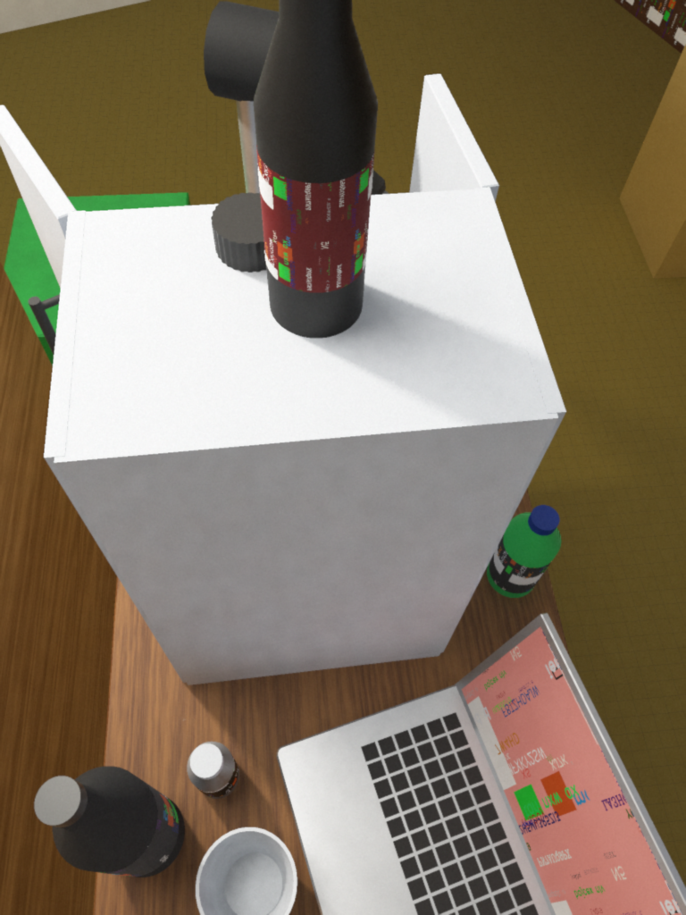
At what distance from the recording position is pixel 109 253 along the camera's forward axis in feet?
1.598

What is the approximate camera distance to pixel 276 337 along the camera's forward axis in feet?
1.490

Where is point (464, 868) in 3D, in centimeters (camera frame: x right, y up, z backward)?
(12.1, -40.8, -72.6)

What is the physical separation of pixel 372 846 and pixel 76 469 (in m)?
0.532

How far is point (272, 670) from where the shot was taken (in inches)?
32.04

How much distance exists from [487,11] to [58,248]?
324.7 centimetres

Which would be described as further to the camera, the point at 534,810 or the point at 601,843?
the point at 534,810

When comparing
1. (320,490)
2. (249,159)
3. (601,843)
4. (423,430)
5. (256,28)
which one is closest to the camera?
(423,430)

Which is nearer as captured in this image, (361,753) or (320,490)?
(320,490)

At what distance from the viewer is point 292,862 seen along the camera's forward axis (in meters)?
0.656

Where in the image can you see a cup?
(246, 876)

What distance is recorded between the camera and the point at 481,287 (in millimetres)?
481

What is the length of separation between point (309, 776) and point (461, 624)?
0.245m

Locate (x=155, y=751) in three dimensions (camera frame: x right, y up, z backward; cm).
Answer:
(-20.1, -31.5, -78.5)

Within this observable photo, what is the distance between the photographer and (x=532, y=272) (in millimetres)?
2358

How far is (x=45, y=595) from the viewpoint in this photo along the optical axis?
115.1 cm

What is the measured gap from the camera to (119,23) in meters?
3.031

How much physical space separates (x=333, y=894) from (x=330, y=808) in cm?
7.7
